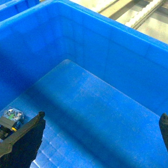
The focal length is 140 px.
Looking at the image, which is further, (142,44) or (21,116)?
(21,116)

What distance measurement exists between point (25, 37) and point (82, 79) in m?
0.158

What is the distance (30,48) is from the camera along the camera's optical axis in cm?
29.2

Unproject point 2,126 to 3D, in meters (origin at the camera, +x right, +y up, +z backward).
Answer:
(-0.155, -0.080, -0.268)

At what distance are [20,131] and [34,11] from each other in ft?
0.805

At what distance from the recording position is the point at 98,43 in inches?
10.85

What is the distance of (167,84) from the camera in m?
0.228

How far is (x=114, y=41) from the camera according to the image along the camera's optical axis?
0.808 feet

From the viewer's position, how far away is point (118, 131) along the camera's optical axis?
28.6cm

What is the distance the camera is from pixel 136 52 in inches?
9.02

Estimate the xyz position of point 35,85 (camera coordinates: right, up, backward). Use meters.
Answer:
(-0.121, -0.003, -0.355)

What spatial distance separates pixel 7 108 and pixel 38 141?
271 mm

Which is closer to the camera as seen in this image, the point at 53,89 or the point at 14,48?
the point at 14,48

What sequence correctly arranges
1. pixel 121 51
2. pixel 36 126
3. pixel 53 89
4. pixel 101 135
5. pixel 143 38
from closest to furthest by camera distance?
pixel 36 126
pixel 143 38
pixel 121 51
pixel 101 135
pixel 53 89

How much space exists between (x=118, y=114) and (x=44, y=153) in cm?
16.9

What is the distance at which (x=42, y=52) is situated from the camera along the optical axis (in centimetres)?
32.2

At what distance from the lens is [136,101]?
12.47 inches

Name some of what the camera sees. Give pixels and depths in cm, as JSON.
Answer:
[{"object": "red button", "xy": [5, 126], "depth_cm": 26.4}, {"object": "blue box", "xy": [115, 45], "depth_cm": 25.0}]
